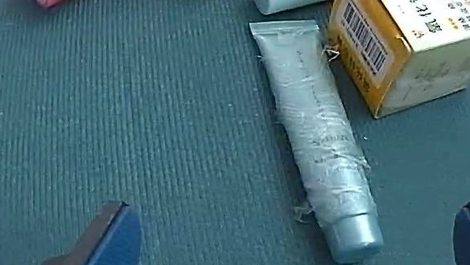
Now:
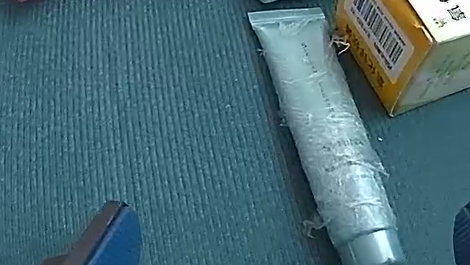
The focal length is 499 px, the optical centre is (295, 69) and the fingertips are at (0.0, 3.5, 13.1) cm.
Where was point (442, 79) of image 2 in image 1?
[422, 85]
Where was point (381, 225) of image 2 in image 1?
[362, 210]
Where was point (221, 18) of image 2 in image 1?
[225, 27]
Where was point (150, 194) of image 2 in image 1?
[159, 180]
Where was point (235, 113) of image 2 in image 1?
[236, 110]
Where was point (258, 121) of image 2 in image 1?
[257, 118]
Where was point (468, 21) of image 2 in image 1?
[444, 33]
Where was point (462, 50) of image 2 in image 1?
[439, 59]
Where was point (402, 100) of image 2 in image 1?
[385, 102]
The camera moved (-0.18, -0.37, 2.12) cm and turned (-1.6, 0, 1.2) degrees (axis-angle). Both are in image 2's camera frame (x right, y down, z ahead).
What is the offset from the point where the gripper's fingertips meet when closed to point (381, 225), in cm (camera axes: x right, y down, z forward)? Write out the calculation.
In image 1: (362, 210)
Lens distortion: small
Without the rotation = (362, 210) rotated by (1.6, 0, -1.2) degrees = (364, 194)
Shift in y = 194 - 225 = -31 px
Pixels from centre = 194 - 69 = 125 px
Depth = (focal length * move down - pixels from centre * move ahead) / shift = (499 * (-0.37) - 125 * 2.12) / (-31) = (-184.63 - 265) / (-31) = -449.63 / (-31) = 14.5 cm
Right of the camera: about 2.6 cm
Down from the camera: about 4.7 cm
From the fingertips = (right, down, depth) - fingertips = (2.6, 4.7, 14.5) - (0.0, 3.5, 13.1) = (2.6, 1.2, 1.4) cm
If I closed now, would that point be between the fingertips? maybe
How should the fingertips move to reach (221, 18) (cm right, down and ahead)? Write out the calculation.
In image 1: (225, 27)
Lens distortion: small
Without the rotation = (225, 27) rotated by (1.6, 0, -1.2) degrees = (224, 14)
Shift in y = 14 - 18 = -4 px, too small to triangulate
Depth by eye: about 19.2 cm
Right of the camera = (x - centre x) * depth / focal length = (221 - 295) * 19.2 / 499 = -2.8 cm
Down from the camera = (y - centre y) * depth / focal length = (18 - 69) * 19.2 / 499 = -2.0 cm
From the fingertips = (right, down, depth) - fingertips = (-2.8, -2.0, 19.2) - (0.0, 3.5, 13.1) = (-2.8, -5.5, 6.1) cm
If I closed now, would that point be between the fingertips? no
